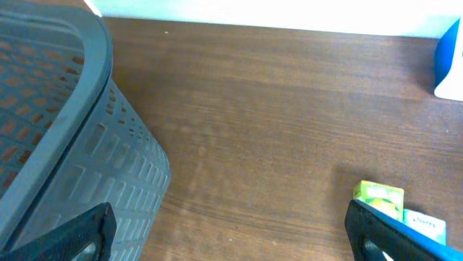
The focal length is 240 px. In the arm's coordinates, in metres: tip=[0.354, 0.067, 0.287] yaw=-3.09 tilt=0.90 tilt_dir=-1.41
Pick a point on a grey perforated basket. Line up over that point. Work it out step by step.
Grey perforated basket: pixel (84, 159)
Spot straight below the gripper: (256, 234)
Offset right in the picture ~ -0.119 m
Offset up in the picture ~ 0.045 m
Picture right, in the arm's axes = (cos(yaw), sin(yaw)) = (cos(-3.09), sin(-3.09)) = (-0.999, -0.052)
Picture up, in the arm's axes = (-sin(yaw), cos(yaw)) = (0.052, -0.999)
Move = offset right * picture right + offset up * picture up = -0.119 * (-0.999, -0.052) + 0.045 * (0.052, -0.999) = (0.121, -0.039) m
Target = tip + move = (0.354, 0.067) + (0.121, -0.039) = (0.475, 0.028) m
Length of the move = sqrt(0.121**2 + (-0.039)**2) = 0.127 m
Lined up before moving (within 0.02 m)? 0.127 >= 0.02, so no
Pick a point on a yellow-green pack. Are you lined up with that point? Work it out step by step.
Yellow-green pack: pixel (381, 196)
Spot straight below the gripper: (256, 234)
Offset right in the picture ~ 0.174 m
Offset up in the picture ~ 0.048 m
Picture right, in the arm's axes = (cos(yaw), sin(yaw)) = (cos(-3.09), sin(-3.09)) = (-0.999, -0.052)
Picture up, in the arm's axes = (-sin(yaw), cos(yaw)) = (0.052, -0.999)
Move = offset right * picture right + offset up * picture up = 0.174 * (-0.999, -0.052) + 0.048 * (0.052, -0.999) = (-0.171, -0.057) m
Target = tip + move = (0.354, 0.067) + (-0.171, -0.057) = (0.183, 0.010) m
Length of the move = sqrt((-0.171)**2 + (-0.057)**2) = 0.180 m
Lined up (within 0.02 m)? 0.180 >= 0.02, so no
